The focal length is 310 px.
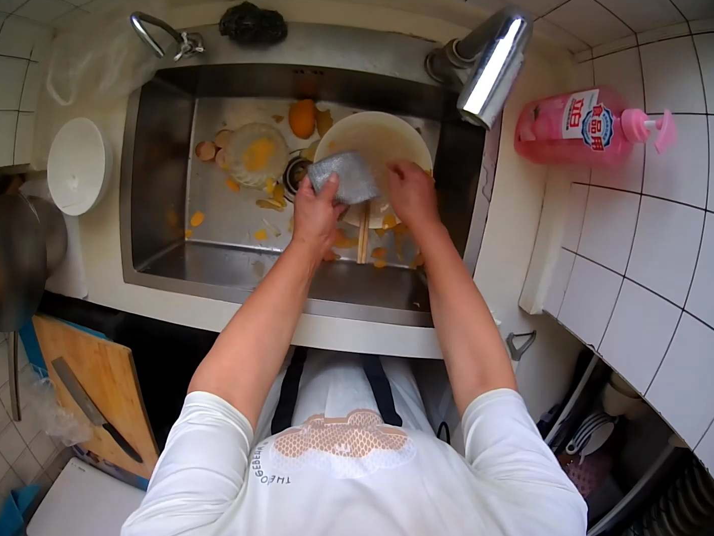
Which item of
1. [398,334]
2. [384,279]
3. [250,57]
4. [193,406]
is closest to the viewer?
[193,406]

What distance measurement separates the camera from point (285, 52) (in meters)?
0.351

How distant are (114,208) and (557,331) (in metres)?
0.831

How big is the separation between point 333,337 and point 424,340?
5.82 inches

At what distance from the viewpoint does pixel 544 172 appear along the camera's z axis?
40.8 centimetres

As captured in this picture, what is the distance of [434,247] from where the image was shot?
0.395 metres

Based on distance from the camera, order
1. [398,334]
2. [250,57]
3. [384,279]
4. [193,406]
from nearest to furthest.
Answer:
[193,406], [250,57], [398,334], [384,279]

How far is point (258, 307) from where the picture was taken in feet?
1.099

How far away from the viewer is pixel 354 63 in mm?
357

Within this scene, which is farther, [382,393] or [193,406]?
[382,393]

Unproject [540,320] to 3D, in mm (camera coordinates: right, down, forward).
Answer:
(337, 95, 491)

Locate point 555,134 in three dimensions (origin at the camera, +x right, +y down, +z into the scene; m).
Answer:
(0.245, -0.161, 0.296)

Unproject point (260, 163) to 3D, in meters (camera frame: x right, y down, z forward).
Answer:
(-0.186, -0.204, 0.558)

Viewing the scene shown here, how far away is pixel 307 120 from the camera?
0.533 metres

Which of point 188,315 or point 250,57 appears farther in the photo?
point 188,315

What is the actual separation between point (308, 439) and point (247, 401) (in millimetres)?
76

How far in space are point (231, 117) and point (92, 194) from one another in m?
0.320

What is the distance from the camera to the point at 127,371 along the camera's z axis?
419 millimetres

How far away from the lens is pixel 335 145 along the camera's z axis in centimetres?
49.9

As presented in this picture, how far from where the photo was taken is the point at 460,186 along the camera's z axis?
1.855 ft

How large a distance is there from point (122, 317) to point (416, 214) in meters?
0.523

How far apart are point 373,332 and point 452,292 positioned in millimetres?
159
